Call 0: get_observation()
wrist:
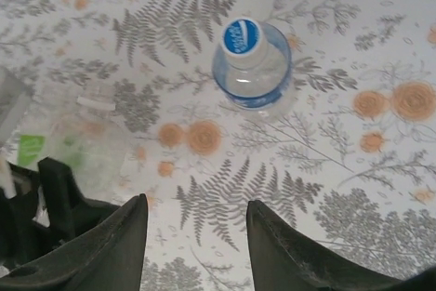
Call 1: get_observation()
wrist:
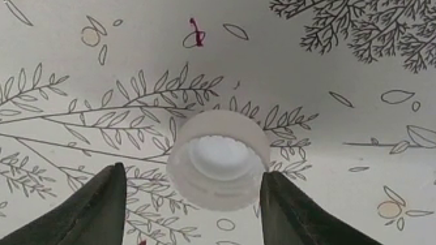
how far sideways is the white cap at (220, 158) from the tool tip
Right by 0.008 m
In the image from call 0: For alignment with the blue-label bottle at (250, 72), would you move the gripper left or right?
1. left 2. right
2
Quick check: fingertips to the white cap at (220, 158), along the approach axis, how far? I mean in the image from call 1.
0.008 m
